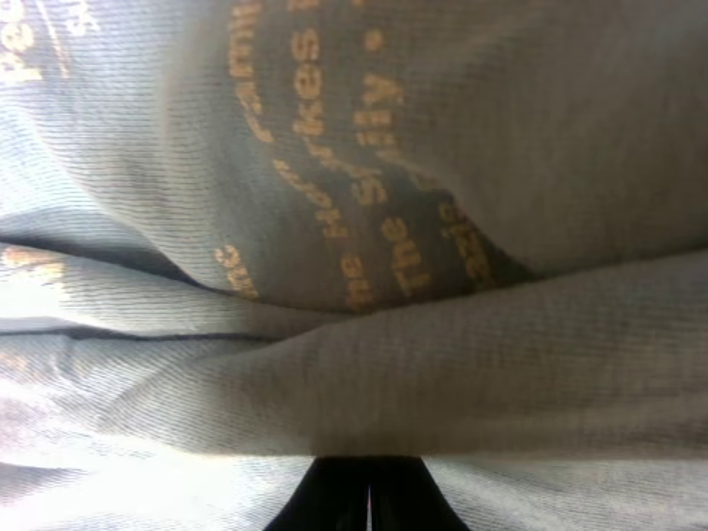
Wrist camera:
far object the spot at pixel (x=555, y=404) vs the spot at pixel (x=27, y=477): The spot at pixel (x=27, y=477)
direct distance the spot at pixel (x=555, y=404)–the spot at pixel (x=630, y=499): 4 centimeters
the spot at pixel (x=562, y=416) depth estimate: 6 centimeters
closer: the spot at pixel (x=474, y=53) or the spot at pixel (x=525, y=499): The spot at pixel (x=474, y=53)
